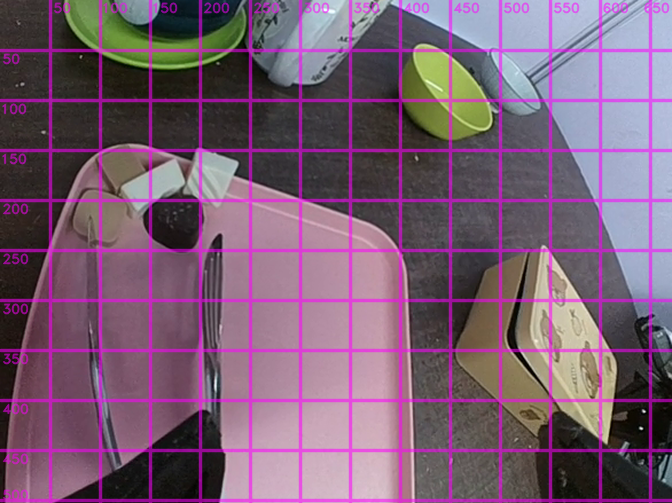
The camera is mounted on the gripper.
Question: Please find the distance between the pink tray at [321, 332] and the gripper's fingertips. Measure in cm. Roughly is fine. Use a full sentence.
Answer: Measured at the fingertips, my distance to the pink tray at [321, 332] is 14cm.

